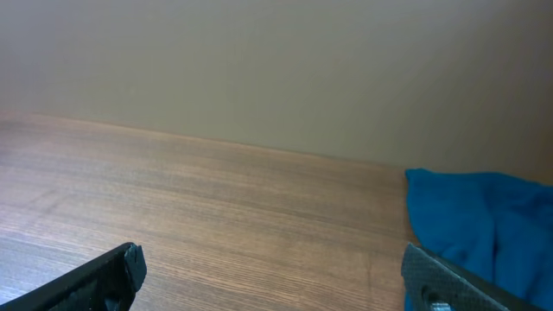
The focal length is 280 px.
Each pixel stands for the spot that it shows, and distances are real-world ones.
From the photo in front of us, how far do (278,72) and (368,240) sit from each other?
35.5cm

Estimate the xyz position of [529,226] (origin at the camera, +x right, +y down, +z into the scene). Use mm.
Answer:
(359, 102, 391)

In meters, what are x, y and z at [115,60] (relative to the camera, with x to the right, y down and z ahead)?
(-0.352, -0.207, 0.616)

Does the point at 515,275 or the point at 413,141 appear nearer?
the point at 515,275

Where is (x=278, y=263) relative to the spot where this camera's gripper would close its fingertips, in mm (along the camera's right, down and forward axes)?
(6, 97, 243)

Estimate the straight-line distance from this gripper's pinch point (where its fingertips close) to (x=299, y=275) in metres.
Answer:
0.255

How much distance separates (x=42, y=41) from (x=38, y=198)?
1.392 ft

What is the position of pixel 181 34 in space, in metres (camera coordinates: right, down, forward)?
(-0.187, -0.243, 0.567)

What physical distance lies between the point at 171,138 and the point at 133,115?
0.117m

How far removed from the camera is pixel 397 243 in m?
0.388

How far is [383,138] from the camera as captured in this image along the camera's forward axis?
1.911 ft

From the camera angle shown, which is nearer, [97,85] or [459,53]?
[459,53]

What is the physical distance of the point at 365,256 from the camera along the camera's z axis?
1.184 feet

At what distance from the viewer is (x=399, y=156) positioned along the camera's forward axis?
59.3 centimetres

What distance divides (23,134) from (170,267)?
0.546 meters

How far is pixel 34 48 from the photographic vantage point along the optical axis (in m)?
0.640

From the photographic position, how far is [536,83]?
49.0cm

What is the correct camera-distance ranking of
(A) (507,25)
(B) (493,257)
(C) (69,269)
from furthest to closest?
1. (A) (507,25)
2. (B) (493,257)
3. (C) (69,269)

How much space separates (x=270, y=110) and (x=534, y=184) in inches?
20.50

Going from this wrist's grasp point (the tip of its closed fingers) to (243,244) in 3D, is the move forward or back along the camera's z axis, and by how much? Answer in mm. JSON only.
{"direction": "forward", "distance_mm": 266}

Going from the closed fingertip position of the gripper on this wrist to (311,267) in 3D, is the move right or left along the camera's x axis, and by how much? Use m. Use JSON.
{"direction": "right", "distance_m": 0.045}

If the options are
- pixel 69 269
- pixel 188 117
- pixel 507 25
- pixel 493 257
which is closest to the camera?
pixel 69 269

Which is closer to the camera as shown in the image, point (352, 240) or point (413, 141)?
point (352, 240)

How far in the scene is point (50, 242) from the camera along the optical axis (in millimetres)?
338

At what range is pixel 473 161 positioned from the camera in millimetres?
568

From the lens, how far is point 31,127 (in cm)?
64.4

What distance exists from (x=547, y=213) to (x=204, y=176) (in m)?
0.554
